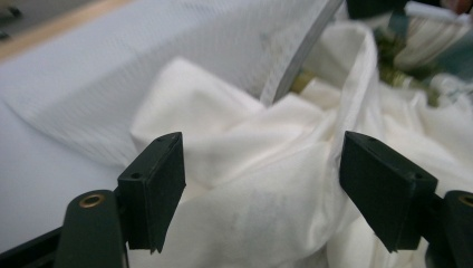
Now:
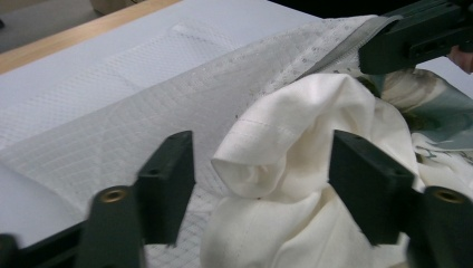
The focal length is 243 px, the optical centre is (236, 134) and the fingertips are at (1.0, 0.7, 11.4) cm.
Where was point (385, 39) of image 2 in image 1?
out of view
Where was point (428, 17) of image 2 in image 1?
out of view
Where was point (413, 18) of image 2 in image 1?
out of view
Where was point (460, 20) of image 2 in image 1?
out of view
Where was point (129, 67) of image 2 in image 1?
[137, 38]
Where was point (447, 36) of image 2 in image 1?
out of view
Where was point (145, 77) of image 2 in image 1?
[152, 45]
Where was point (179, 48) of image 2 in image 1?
[184, 18]
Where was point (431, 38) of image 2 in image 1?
out of view
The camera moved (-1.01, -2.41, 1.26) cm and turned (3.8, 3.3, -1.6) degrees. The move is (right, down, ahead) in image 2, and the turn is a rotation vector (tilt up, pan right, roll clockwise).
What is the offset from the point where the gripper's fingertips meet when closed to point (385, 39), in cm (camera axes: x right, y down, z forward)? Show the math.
Same point in image 1: out of view, so can't triangulate
Depth by eye ≈ 13.6 cm
Right of the camera = (x - centre x) · depth / focal length = (385 - 236) · 13.6 / 243 = 8.3 cm
Down from the camera = (y - centre y) · depth / focal length = (39 - 134) · 13.6 / 243 = -5.3 cm
From the fingertips = (right, down, depth) - fingertips = (8.3, -5.3, 13.6) - (1.0, 0.7, 11.4) = (7.3, -6.0, 2.2) cm
Between the fingers? no
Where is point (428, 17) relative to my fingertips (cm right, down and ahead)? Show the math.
Same point in image 1: out of view, so can't triangulate
Depth by eye ≈ 13.3 cm
Right of the camera = (x - centre x) · depth / focal length = (428 - 236) · 13.3 / 243 = 10.5 cm
Down from the camera = (y - centre y) · depth / focal length = (17 - 134) · 13.3 / 243 = -6.4 cm
From the fingertips = (right, down, depth) - fingertips = (10.5, -6.4, 13.3) - (1.0, 0.7, 11.4) = (9.5, -7.1, 1.9) cm
Between the fingers? no
